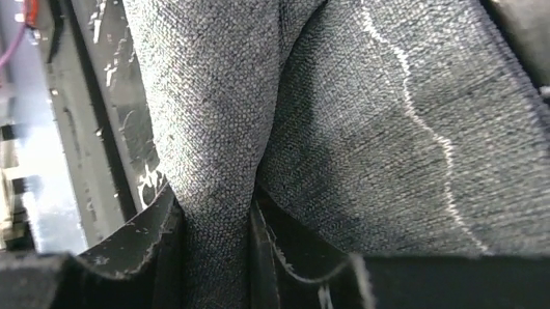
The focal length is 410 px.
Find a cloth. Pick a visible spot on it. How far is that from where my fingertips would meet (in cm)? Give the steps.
Where the fingertips would meet: at (217, 182), depth: about 14.9 cm
Cloth: at (325, 64), depth: about 11.3 cm
Forward = object depth - fingertip depth = 11.3 - 14.9 = -3.6 cm
Right of the fingertips: about 3.0 cm
Down from the fingertips: about -3.7 cm
Straight-line distance = sqrt(forward^2 + right^2 + down^2) = sqrt((-3.6)^2 + 3.0^2 + (-3.7)^2) = 6.0 cm
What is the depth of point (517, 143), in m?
0.08
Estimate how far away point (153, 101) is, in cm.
10.6
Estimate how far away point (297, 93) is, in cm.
12.2
